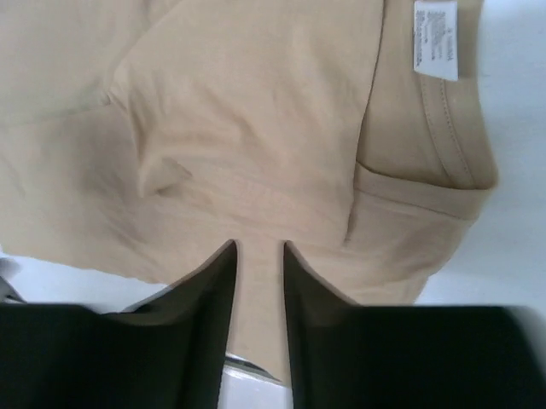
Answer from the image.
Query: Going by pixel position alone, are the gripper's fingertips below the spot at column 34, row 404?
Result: No.
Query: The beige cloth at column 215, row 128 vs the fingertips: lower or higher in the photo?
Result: In the photo, the beige cloth at column 215, row 128 appears higher than the fingertips.
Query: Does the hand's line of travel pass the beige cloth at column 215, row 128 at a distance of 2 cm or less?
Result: no
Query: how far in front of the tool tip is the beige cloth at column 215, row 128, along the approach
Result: 11 cm ahead.
